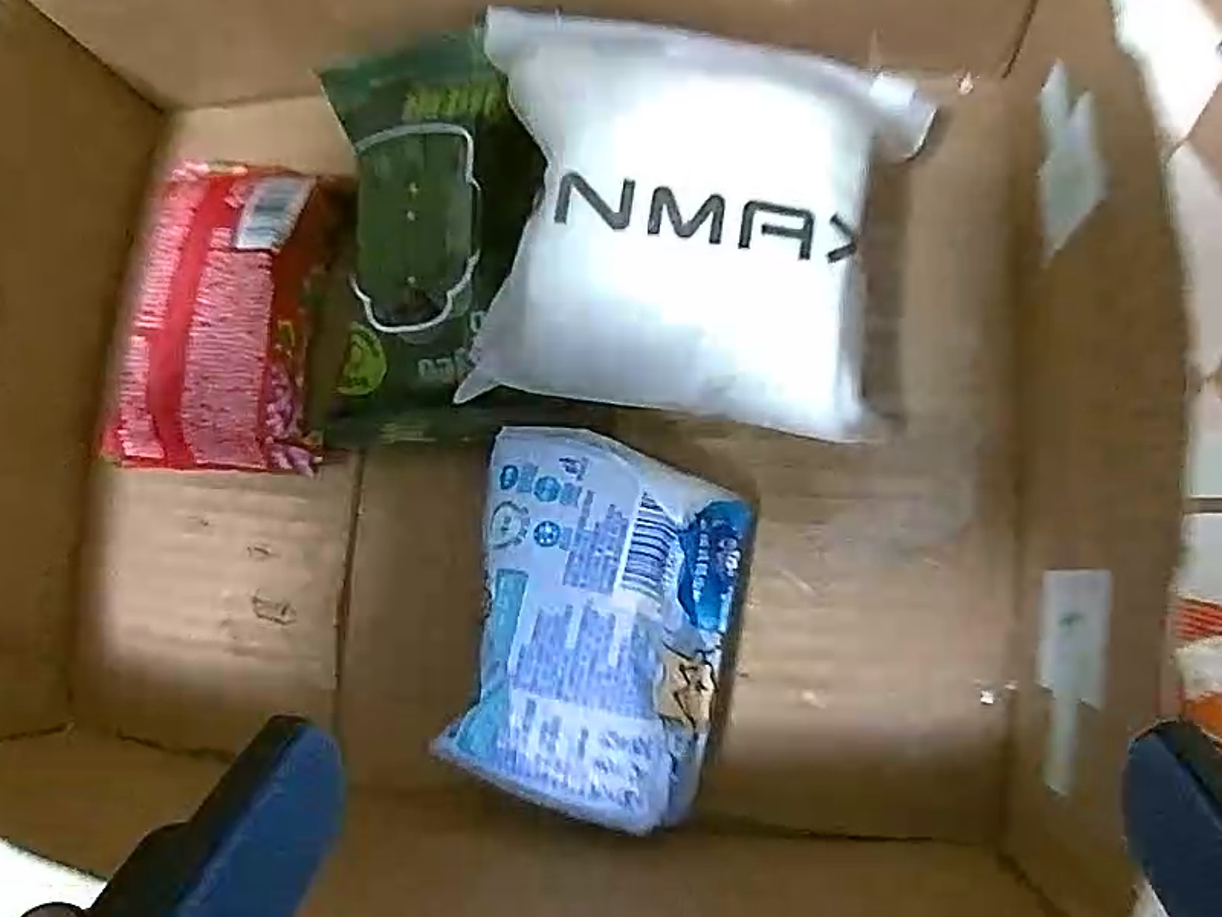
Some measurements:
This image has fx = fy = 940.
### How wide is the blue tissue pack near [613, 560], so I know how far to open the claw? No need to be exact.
Approximately 6 centimeters.

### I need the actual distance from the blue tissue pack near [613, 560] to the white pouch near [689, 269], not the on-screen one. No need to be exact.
Approximately 7 centimeters.

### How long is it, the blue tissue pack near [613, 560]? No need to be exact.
Approximately 9 centimeters.

